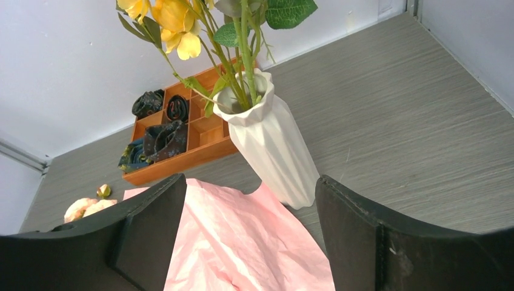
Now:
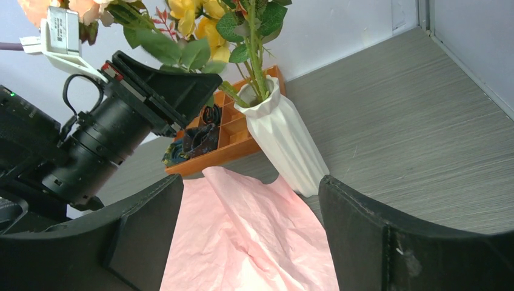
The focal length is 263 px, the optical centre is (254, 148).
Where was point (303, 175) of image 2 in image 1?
[295, 188]
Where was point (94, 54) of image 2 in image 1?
[17, 31]
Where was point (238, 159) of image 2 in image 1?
[211, 162]
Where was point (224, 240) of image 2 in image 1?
[201, 264]
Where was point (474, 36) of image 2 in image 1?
[474, 24]
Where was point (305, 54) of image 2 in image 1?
[283, 40]
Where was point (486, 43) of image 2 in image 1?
[489, 34]
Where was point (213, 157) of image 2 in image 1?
[181, 161]
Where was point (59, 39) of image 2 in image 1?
moved
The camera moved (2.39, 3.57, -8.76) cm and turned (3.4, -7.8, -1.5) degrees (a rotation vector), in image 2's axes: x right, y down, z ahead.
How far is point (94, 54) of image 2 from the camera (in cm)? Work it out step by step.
In image 1: (17, 31)
Lens distortion: small
With the camera's turn undone = (17, 31) rotated by (-3.4, 7.8, 1.5) degrees = (82, 55)
Shift in x = 82 − 94 = -12 px
Pixels from centre = 82 − 254 = -172 px
Depth = (focal length × move right − pixels from centre × move ahead) ÷ shift = (263 × 2.39 − (-172) × (-8.76)) ÷ (-12) = (628.57 − 1506.72) ÷ (-12) = -878.15 ÷ (-12) = 73.2 cm
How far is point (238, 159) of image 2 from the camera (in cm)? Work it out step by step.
In image 1: (211, 162)
Lens distortion: small
With the camera's turn undone = (211, 162) rotated by (-3.4, 7.8, 1.5) degrees = (247, 177)
Shift in y = 177 − 159 = 18 px
Pixels from centre = 177 − 148 = 29 px
Depth = (focal length × move down − pixels from centre × move ahead) ÷ shift = (263 × 3.57 − 29 × (-8.76)) ÷ 18 = (938.91 − (-254.04)) ÷ 18 = 1192.95 ÷ 18 = 66.3 cm
